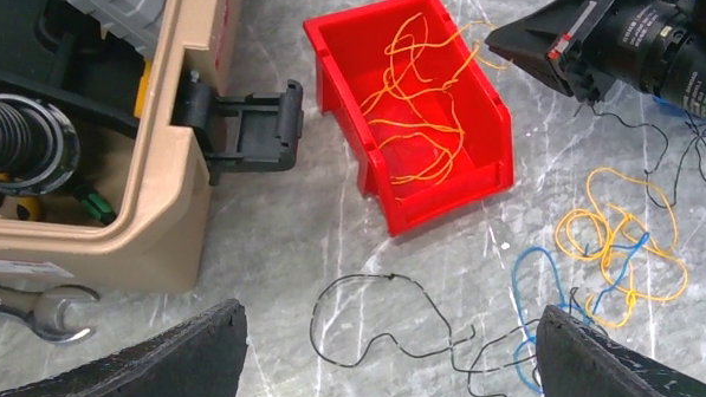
Query: Quick one: fingertip distance to the wrench?
Result: about 35.8 cm
